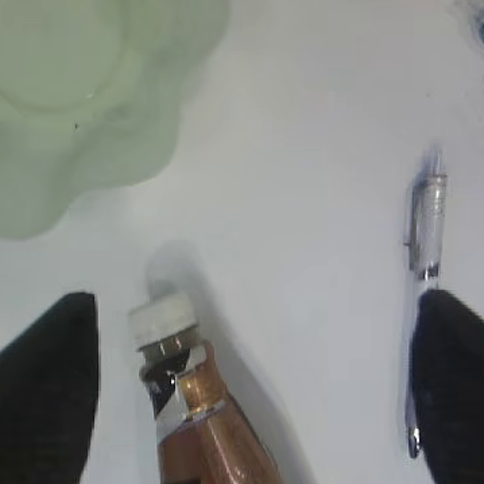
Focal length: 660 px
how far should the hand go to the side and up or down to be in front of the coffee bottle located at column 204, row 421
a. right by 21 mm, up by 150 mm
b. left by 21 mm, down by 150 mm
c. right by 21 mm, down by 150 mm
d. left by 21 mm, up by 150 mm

b

